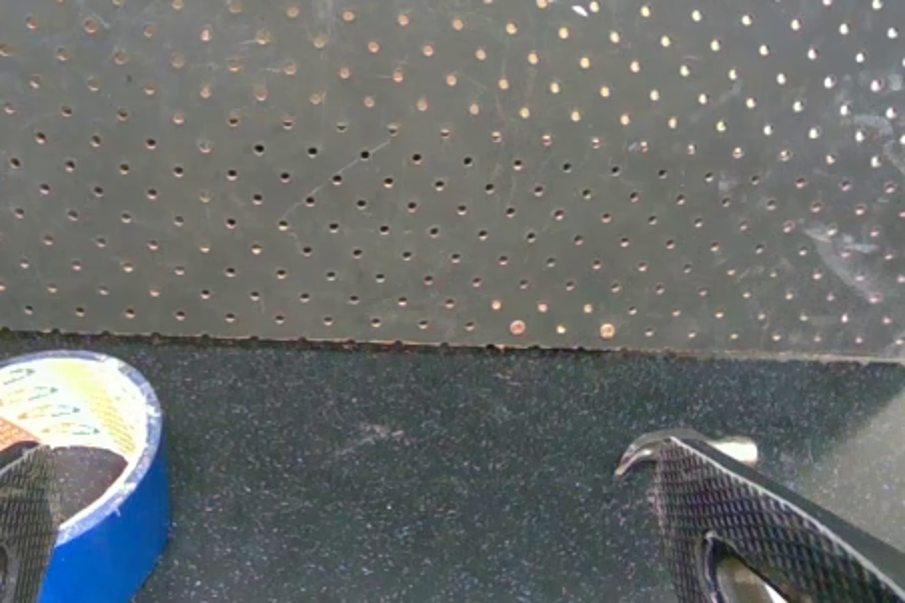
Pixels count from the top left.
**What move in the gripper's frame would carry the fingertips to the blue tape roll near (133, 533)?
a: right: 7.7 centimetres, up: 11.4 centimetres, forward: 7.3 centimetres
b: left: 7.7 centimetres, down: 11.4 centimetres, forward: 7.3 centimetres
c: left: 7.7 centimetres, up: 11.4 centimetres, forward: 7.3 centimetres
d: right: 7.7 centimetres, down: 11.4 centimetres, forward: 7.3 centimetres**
b

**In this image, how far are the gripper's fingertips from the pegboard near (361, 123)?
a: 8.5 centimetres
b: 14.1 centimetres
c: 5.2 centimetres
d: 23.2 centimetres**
d

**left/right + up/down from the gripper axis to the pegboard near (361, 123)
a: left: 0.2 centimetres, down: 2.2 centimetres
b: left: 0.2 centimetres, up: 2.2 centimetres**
a

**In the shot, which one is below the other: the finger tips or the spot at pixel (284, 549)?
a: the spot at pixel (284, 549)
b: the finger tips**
a

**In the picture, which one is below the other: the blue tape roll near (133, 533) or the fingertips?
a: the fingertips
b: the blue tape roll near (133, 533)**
b

